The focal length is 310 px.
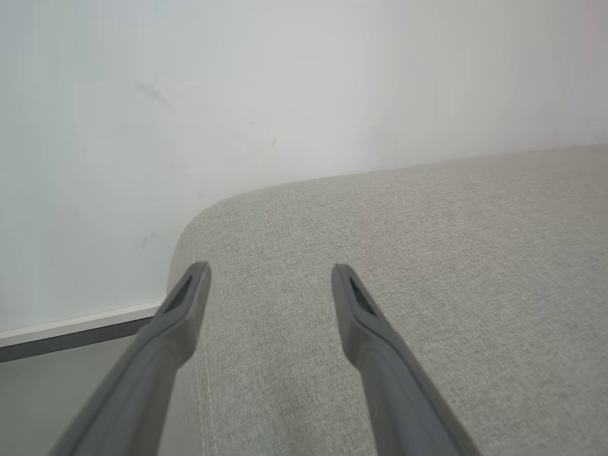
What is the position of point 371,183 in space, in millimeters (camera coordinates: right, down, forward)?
(72, -47, 350)

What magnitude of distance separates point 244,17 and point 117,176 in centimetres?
27.2

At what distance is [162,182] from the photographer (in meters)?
0.460

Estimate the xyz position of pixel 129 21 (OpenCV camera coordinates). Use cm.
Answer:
(-20.3, -24.2, 35.6)

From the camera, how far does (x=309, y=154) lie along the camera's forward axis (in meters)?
0.522

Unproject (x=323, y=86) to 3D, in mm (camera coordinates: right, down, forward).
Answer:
(27, -207, 474)

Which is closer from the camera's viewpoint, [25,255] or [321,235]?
[321,235]

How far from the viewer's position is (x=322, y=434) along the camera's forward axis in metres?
0.140

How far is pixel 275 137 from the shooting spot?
48.7 cm

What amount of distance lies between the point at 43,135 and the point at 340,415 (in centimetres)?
47.2

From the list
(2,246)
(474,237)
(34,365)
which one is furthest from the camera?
(34,365)

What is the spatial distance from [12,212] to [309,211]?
17.01 inches

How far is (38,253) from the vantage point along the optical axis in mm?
440

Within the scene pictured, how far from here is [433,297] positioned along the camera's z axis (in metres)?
0.198

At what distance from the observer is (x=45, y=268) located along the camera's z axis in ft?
1.500

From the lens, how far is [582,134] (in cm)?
68.8

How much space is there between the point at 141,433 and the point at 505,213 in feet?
0.990

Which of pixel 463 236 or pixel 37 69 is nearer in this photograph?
pixel 463 236

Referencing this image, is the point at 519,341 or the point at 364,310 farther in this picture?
the point at 519,341

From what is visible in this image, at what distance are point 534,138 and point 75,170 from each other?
0.809 meters

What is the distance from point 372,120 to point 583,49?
40.0cm

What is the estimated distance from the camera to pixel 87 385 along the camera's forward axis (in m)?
0.480

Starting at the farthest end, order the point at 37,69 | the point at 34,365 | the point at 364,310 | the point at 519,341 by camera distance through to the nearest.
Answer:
1. the point at 34,365
2. the point at 37,69
3. the point at 519,341
4. the point at 364,310
